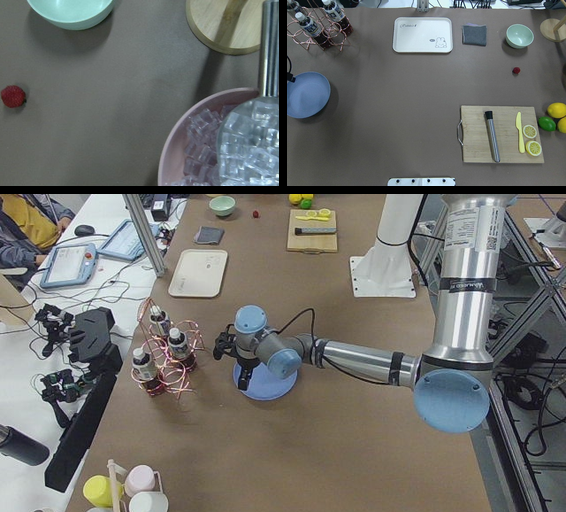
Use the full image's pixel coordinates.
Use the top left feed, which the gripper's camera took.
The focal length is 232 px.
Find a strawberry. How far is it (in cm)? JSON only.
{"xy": [13, 96], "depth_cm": 32.2}
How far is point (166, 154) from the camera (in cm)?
24.8
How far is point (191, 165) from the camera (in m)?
0.30
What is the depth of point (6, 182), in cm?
32.7
